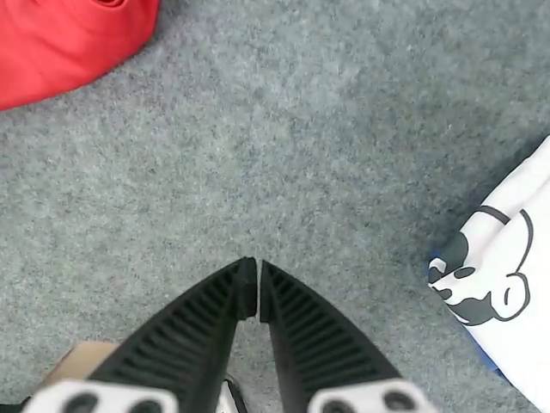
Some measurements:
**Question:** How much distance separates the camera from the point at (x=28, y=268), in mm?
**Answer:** around 248 millimetres

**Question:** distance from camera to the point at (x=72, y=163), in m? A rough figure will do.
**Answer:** around 0.23 metres

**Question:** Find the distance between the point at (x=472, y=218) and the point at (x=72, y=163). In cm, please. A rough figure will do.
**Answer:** around 24 centimetres

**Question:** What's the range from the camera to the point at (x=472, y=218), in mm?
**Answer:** around 224 millimetres

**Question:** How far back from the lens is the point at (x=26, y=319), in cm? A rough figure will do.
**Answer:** around 26 centimetres

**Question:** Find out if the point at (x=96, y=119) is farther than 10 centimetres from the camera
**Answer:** yes

